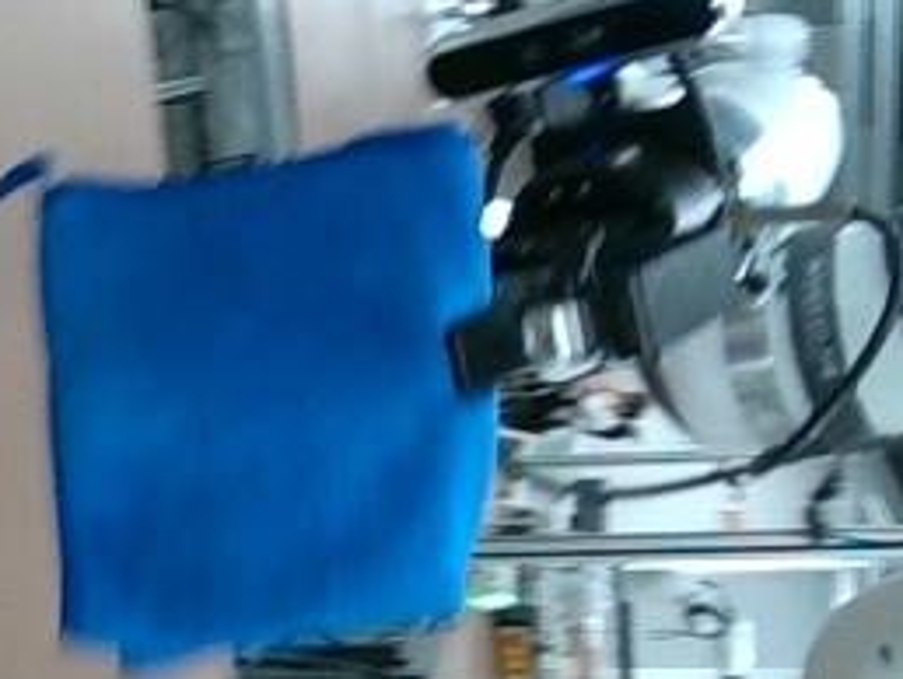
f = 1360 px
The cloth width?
That'd be about 5.3 in.
